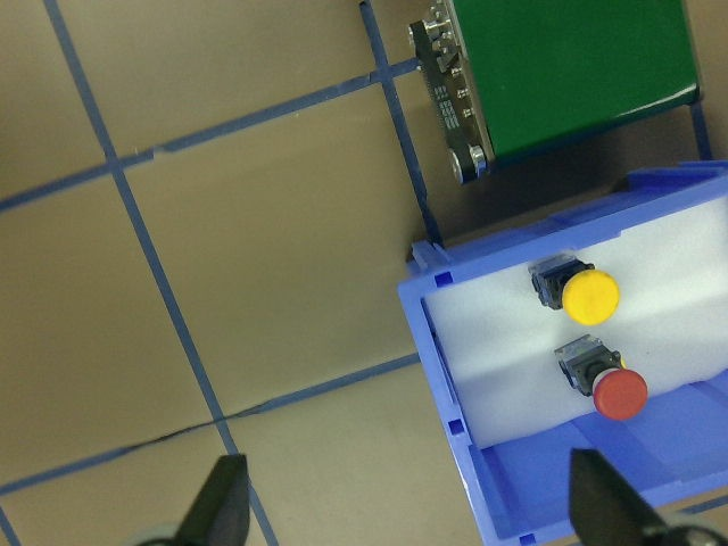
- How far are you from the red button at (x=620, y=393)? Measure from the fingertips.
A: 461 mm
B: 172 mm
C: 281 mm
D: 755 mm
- C
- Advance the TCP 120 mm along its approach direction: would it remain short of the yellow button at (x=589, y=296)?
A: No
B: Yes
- B
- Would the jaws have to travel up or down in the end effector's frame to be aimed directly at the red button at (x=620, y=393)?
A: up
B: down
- B
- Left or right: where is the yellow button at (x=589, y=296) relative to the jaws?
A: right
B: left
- A
